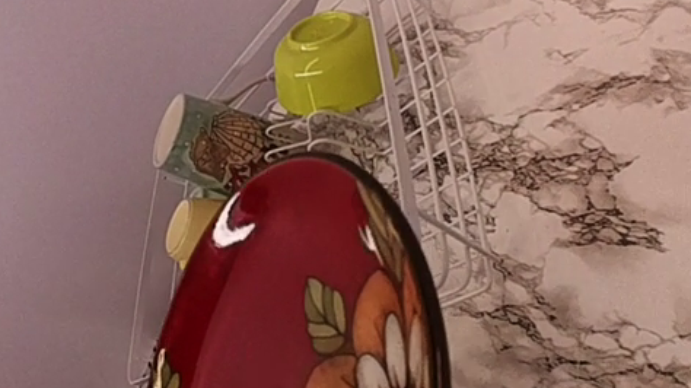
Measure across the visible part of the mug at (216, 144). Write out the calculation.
Actual size ~ 7.8 cm
Endpoints: (200, 187), (230, 108)
Size in the image = sqrt((230 - 200)**2 + (187 - 108)**2) = 85 px
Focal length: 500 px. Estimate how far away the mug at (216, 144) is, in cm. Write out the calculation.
Depth = focal length * actual size / size in the image = 500 * 7.8 / 85 = 45.9 cm
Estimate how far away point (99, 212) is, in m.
0.674
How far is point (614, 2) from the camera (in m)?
0.272
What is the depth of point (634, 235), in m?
0.228
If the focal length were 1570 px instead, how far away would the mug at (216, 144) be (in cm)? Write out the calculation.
Depth = focal length * actual size / size in the image = 1570 * 7.8 / 85 = 144.1 cm
